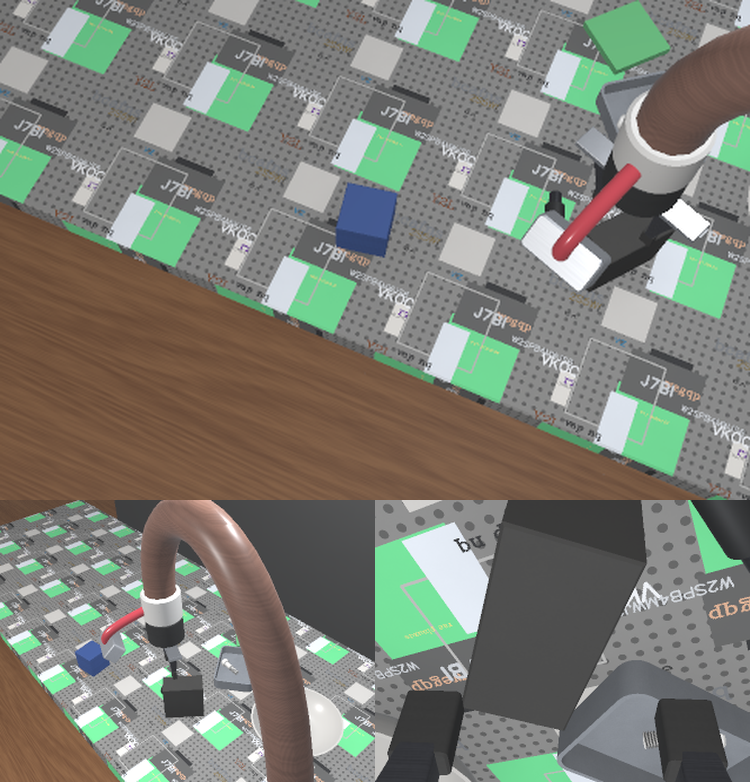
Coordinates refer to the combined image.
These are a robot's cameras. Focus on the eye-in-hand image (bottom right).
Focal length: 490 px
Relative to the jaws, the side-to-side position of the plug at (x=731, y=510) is 54 millimetres right.
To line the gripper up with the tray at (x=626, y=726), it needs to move 33 millimetres right.
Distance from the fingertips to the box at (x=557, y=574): 35 millimetres.
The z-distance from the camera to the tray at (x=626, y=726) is 270 millimetres.
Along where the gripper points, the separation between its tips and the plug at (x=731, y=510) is 84 millimetres.
